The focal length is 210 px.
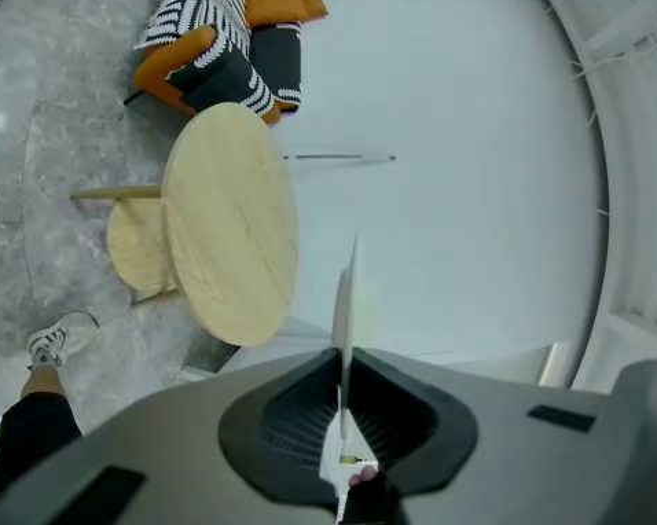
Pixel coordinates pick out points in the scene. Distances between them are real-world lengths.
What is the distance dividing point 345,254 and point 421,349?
730 millimetres

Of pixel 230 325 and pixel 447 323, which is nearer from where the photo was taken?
pixel 230 325

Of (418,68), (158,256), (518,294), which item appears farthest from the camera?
(518,294)

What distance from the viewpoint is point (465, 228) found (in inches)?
37.07

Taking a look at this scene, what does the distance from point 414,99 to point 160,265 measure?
135.6cm

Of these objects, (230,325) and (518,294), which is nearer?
(230,325)

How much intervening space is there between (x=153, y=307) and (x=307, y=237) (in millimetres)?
828

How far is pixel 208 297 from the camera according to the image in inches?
12.05

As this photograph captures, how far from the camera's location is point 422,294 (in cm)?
105.4

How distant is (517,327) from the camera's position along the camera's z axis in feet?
3.227

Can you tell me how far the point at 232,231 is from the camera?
1.241 ft

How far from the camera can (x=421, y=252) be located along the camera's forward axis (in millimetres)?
1011

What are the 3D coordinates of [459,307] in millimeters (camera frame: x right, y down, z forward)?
(734, 261, 1030)

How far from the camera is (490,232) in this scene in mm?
917

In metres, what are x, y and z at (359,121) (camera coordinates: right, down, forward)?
(0.152, -0.729, 0.927)

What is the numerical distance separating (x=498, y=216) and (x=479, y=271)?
0.320 metres

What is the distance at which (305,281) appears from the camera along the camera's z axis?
1156 mm

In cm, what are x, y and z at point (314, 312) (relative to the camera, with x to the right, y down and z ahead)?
(-8.5, 29.1, 118.6)

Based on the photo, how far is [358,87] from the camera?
884 mm

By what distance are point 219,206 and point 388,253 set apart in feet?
2.850

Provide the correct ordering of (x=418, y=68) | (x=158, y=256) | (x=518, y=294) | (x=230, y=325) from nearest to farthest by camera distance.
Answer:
(x=230, y=325) < (x=158, y=256) < (x=418, y=68) < (x=518, y=294)

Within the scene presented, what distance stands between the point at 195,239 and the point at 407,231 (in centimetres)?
94.6

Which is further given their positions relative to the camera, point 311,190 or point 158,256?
point 311,190
